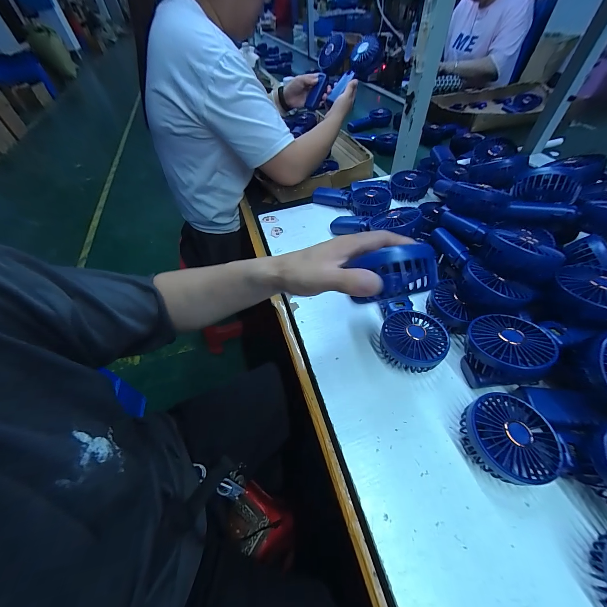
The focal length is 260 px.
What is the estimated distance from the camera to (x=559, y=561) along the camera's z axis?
9.59 inches

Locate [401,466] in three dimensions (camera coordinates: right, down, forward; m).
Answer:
(0.111, 0.186, 0.295)

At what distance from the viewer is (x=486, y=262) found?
0.357m

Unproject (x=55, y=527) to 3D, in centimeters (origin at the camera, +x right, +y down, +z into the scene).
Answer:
(-19.5, 17.6, 20.4)

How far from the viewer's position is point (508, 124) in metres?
0.982

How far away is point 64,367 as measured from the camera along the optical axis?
0.236 metres

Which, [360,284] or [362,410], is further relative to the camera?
[362,410]

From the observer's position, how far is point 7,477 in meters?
0.180

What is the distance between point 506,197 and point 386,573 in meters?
0.509

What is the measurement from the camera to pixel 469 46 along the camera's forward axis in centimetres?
154.8

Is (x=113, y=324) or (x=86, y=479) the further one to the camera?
(x=113, y=324)

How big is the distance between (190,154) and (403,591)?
818 millimetres

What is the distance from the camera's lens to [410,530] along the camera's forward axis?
0.857 ft

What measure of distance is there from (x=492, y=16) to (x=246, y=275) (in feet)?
7.316

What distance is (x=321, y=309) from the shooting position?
0.437 meters

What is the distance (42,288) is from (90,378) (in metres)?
0.099

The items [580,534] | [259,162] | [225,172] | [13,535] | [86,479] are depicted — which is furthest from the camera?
[225,172]

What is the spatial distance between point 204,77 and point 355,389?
0.635 m

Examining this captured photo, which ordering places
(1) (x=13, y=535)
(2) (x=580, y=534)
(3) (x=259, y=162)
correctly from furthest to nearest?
(3) (x=259, y=162) → (2) (x=580, y=534) → (1) (x=13, y=535)

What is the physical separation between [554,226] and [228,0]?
791mm

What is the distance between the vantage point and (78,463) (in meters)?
0.227

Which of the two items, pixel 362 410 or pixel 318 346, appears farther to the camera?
pixel 318 346

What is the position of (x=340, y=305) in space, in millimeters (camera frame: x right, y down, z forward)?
(63, 4, 440)
